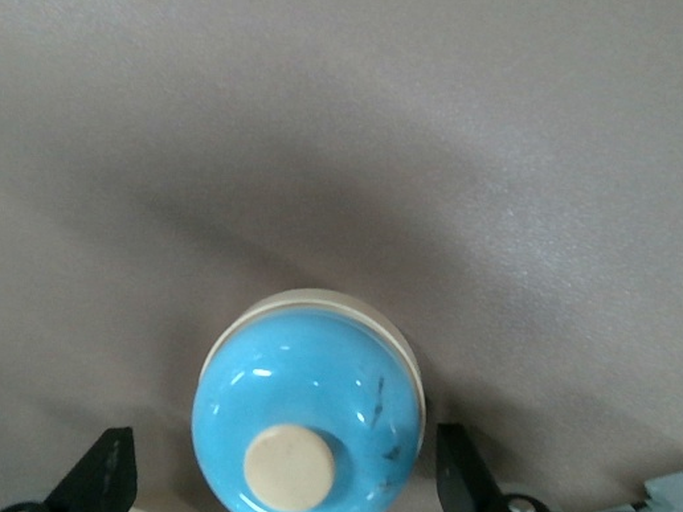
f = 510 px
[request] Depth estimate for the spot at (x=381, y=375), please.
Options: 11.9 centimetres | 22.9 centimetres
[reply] 11.9 centimetres
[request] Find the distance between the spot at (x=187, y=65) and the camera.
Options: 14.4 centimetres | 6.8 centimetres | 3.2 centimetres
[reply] 14.4 centimetres
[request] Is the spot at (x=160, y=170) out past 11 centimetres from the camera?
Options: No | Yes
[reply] Yes
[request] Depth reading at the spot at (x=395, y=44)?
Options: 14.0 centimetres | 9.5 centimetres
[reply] 14.0 centimetres
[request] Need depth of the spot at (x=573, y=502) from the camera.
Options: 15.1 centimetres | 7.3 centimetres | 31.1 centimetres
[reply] 15.1 centimetres
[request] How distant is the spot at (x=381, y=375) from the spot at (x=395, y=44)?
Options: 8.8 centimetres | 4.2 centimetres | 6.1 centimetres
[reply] 8.8 centimetres
